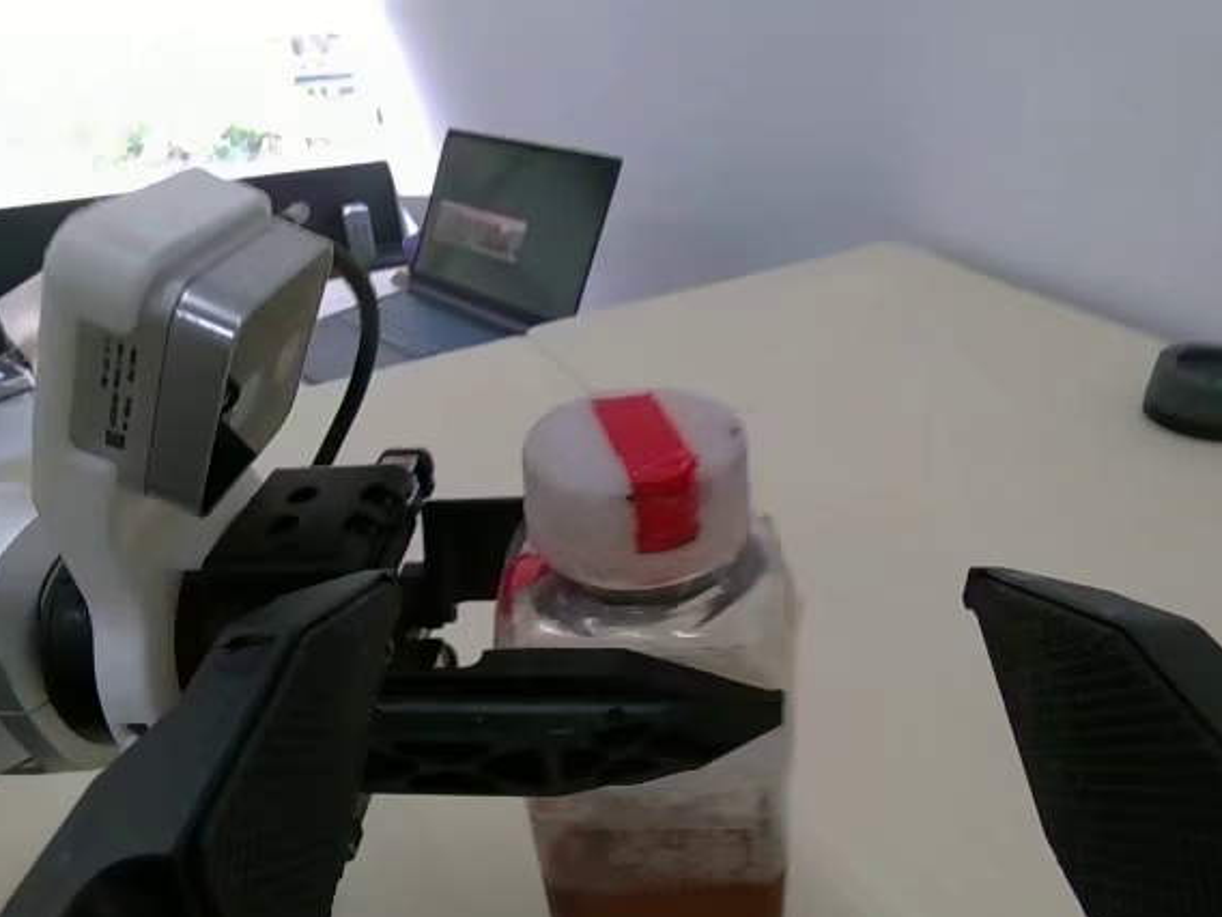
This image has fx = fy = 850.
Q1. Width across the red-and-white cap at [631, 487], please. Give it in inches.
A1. Maybe 1.3in.

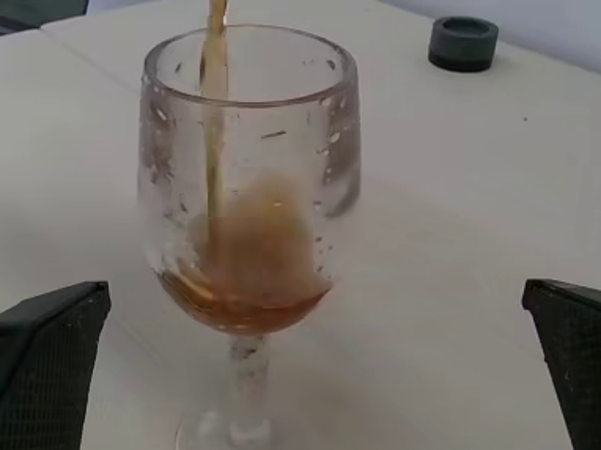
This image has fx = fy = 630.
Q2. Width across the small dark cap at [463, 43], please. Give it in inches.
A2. Maybe 2.6in.

